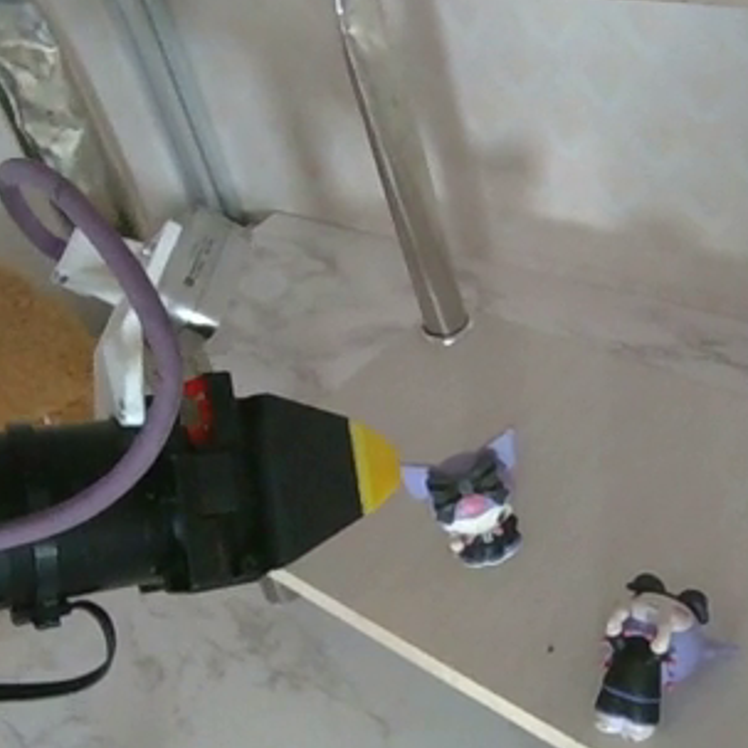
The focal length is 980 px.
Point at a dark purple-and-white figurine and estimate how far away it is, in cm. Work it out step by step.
Position in the image: (657, 643)
Opposite edges: (595, 705), (701, 595)
Apparent size = √((701 - 595)² + (705 - 595)²) = 153 px
Real size ≈ 5.6 cm
Depth = focal length · real size / apparent size = 980 · 5.6 / 153 = 35.9 cm
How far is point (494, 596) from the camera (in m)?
0.414
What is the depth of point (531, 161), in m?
0.642
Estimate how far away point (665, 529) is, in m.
0.424
